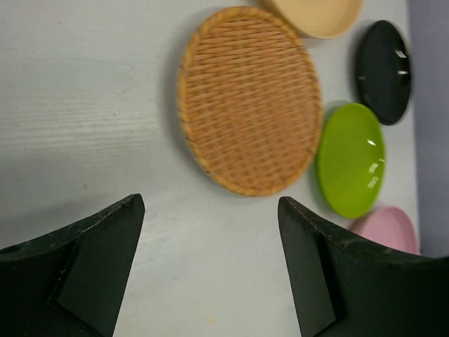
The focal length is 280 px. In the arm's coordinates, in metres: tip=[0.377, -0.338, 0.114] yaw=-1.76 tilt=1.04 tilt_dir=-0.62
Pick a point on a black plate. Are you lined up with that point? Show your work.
Black plate: at (382, 59)
Where the gripper would land if it went straight down: (147, 192)
Offset right in the image ~ 0.346 m
Offset up in the image ~ 0.185 m
Image right, in the arm's axes = (cos(yaw), sin(yaw)) = (cos(-1.76), sin(-1.76)) = (-0.188, -0.982)
Image up, in the arm's axes = (-sin(yaw), cos(yaw)) = (0.982, -0.188)
Move = offset right * image right + offset up * image up = 0.346 * (-0.188, -0.982) + 0.185 * (0.982, -0.188) = (0.117, -0.375) m
Target = tip + move = (0.377, -0.338) + (0.117, -0.375) = (0.494, -0.713) m
Distance to move = sqrt(0.117**2 + (-0.375)**2) = 0.393 m
Lined up (within 0.02 m)? 0.393 >= 0.02, so no
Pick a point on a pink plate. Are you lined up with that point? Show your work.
Pink plate: at (389, 227)
Where the gripper would land if it went straight down: (147, 192)
Offset right in the image ~ 0.379 m
Offset up in the image ~ -0.068 m
Image right, in the arm's axes = (cos(yaw), sin(yaw)) = (cos(-1.76), sin(-1.76)) = (-0.188, -0.982)
Image up, in the arm's axes = (-sin(yaw), cos(yaw)) = (0.982, -0.188)
Move = offset right * image right + offset up * image up = 0.379 * (-0.188, -0.982) + (-0.068) * (0.982, -0.188) = (-0.138, -0.359) m
Target = tip + move = (0.377, -0.338) + (-0.138, -0.359) = (0.239, -0.697) m
Distance to move = sqrt((-0.138)**2 + (-0.359)**2) = 0.385 m
Lined up (within 0.02 m)? 0.385 >= 0.02, so no
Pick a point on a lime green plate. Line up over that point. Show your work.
Lime green plate: at (351, 154)
Where the gripper would land if it went straight down: (147, 192)
Offset right in the image ~ 0.279 m
Offset up in the image ~ 0.042 m
Image right, in the arm's axes = (cos(yaw), sin(yaw)) = (cos(-1.76), sin(-1.76)) = (-0.188, -0.982)
Image up, in the arm's axes = (-sin(yaw), cos(yaw)) = (0.982, -0.188)
Move = offset right * image right + offset up * image up = 0.279 * (-0.188, -0.982) + 0.042 * (0.982, -0.188) = (-0.011, -0.282) m
Target = tip + move = (0.377, -0.338) + (-0.011, -0.282) = (0.366, -0.620) m
Distance to move = sqrt((-0.011)**2 + (-0.282)**2) = 0.282 m
Lined up to begin with (within 0.02 m)? 0.282 >= 0.02, so no
